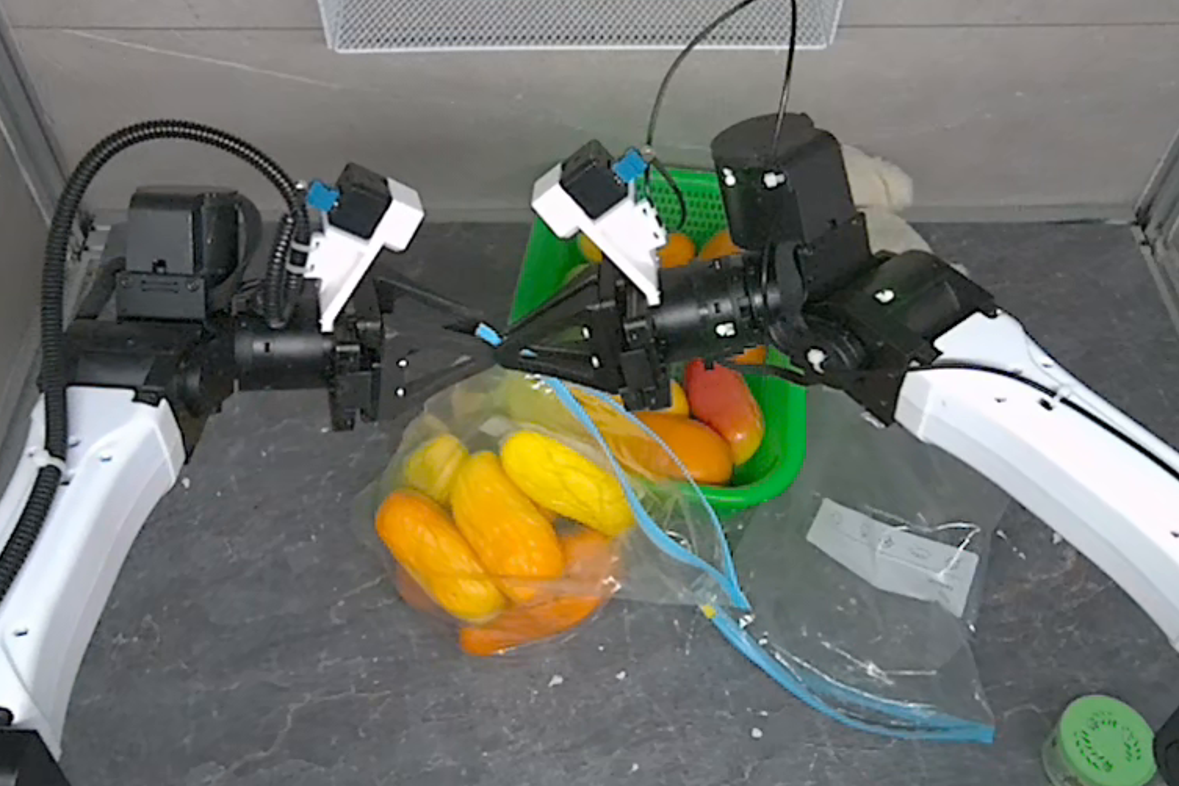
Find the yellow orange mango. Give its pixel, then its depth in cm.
(426, 542), 83.5 cm
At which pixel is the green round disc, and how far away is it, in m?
(1118, 739), 0.832 m
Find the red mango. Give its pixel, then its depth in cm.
(721, 400), 102.2 cm
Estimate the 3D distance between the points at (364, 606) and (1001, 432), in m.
0.586
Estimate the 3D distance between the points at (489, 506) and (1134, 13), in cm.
77.5
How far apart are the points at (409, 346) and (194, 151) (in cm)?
16.1
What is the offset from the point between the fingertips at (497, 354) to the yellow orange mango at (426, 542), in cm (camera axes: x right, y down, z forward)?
-5.9, 14.2, 13.8
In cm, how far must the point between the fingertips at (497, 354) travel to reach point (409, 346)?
6.0
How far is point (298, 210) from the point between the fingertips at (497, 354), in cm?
14.7
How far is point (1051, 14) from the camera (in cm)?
107.8
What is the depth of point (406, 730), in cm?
88.7
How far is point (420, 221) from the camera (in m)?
0.651
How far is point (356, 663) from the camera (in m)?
0.920
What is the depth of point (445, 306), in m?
0.729
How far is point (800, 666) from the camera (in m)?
0.877
